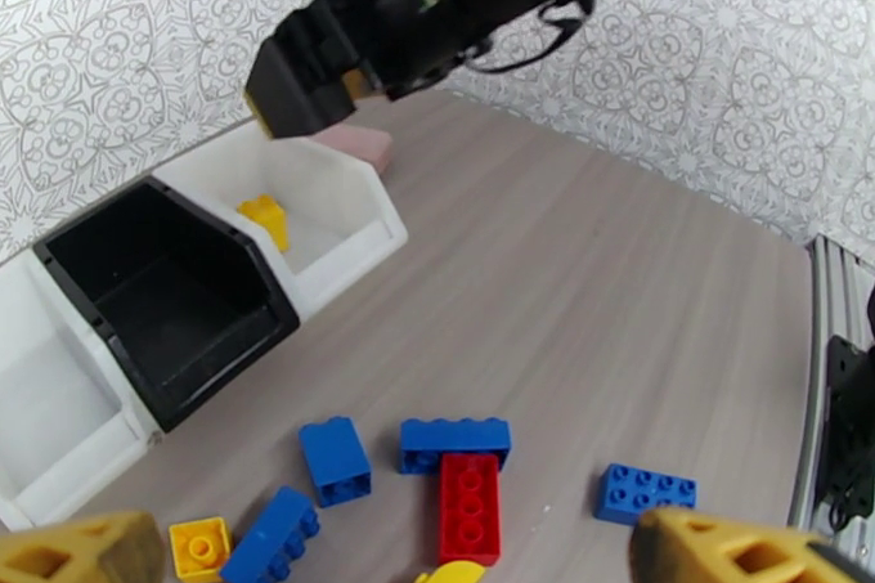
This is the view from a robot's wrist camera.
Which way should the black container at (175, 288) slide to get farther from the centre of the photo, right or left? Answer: left
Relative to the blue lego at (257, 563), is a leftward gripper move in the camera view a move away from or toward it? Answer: toward
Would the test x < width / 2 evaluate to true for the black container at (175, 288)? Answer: yes
